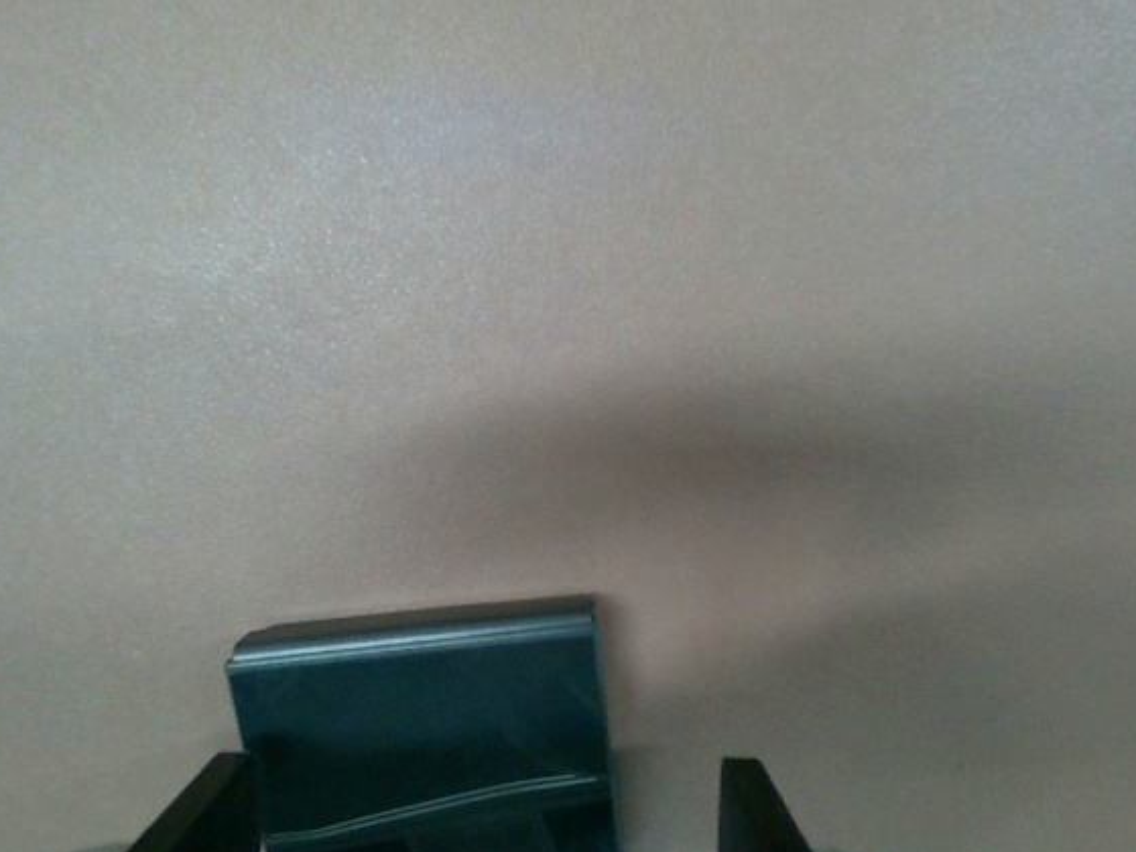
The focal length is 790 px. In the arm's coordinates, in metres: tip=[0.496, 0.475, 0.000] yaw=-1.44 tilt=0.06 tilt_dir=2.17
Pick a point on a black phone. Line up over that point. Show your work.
Black phone: pixel (431, 755)
Where the gripper would land: (495, 777)
Error right in the image ≈ -0.012 m
Error up in the image ≈ 0.011 m
Image right, in the arm's axes = (cos(yaw), sin(yaw)) = (cos(-1.44), sin(-1.44)) = (0.130, -0.991)
Image up, in the arm's axes = (-sin(yaw), cos(yaw)) = (0.991, 0.130)
Move = error right × image right + error up × image up = -0.012 × (0.130, -0.991) + 0.011 × (0.991, 0.130) = (0.009, 0.013) m
Goal = tip + move = (0.496, 0.475) + (0.009, 0.013) = (0.505, 0.488) m
Distance to move = √(0.009² + 0.013²) = 0.016 m
Already lined up (within 0.02 m)? 0.016 < 0.02, so yes
